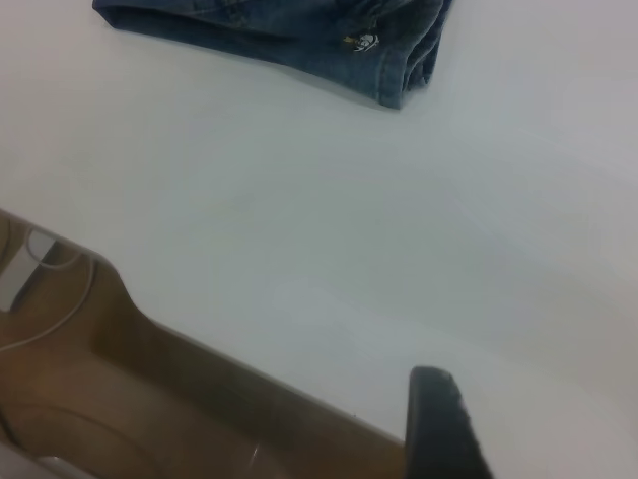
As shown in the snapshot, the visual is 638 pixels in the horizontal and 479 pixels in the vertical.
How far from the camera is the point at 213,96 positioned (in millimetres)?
486

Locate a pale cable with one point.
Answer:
[85,295]

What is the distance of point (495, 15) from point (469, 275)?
0.757ft

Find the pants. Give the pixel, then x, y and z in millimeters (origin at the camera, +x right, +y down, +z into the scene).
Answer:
(297, 30), at (-16, -154, 458)

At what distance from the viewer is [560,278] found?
1.344ft

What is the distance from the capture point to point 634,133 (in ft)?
1.496

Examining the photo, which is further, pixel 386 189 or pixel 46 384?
pixel 46 384

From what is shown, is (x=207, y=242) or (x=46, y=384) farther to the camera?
(x=46, y=384)

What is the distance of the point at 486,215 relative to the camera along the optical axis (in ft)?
1.419

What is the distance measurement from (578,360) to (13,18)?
20.42 inches

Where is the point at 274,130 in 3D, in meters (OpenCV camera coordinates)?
(-0.034, -0.083, 0.470)

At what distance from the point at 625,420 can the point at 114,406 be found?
101.5 centimetres

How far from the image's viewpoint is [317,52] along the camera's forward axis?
0.469 metres

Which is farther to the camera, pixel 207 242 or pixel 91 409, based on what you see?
pixel 91 409

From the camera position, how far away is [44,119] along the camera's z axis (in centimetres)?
48.5

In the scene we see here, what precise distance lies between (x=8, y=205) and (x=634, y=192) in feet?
1.463

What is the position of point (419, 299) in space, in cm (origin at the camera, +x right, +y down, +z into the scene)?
(6.6, 4.0, 40.7)

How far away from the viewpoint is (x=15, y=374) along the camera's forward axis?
121.6cm

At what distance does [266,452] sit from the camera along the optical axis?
1.137m
